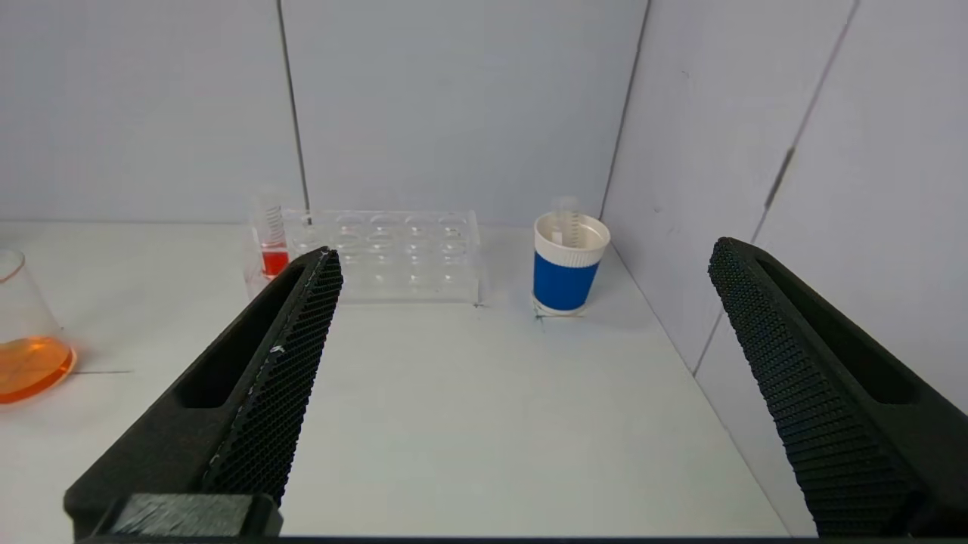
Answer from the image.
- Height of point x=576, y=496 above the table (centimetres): 0
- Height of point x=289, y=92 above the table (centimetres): 17
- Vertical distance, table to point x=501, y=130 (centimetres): 13
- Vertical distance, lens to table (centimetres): 33
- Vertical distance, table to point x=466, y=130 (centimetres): 13
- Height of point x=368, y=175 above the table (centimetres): 7
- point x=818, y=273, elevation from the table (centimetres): 17
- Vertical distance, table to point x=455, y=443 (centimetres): 0
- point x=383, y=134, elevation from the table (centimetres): 12
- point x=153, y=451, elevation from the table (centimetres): 27
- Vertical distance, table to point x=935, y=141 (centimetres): 26
